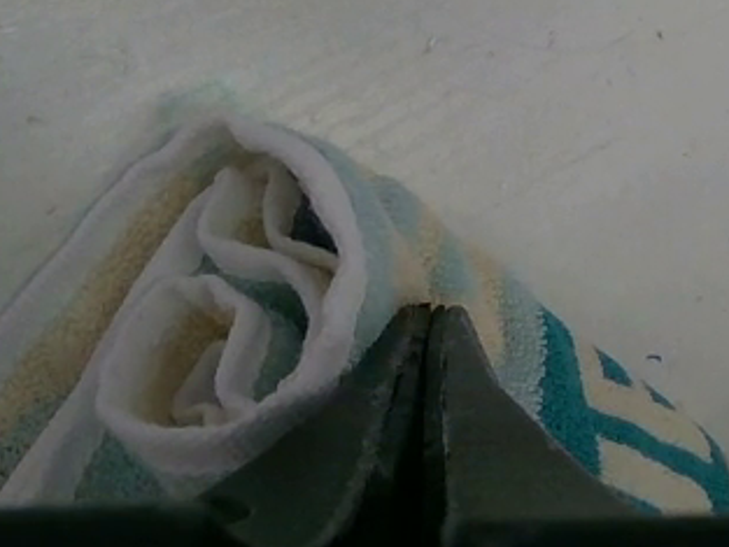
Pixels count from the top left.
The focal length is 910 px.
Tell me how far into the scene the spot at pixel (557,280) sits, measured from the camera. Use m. 0.195 m.
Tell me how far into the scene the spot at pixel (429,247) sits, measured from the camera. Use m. 0.148 m.
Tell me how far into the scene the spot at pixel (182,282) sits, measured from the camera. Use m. 0.149 m.
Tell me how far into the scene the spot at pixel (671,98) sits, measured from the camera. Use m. 0.201 m.
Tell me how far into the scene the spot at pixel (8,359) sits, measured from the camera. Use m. 0.145 m.
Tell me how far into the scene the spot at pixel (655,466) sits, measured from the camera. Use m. 0.161 m.
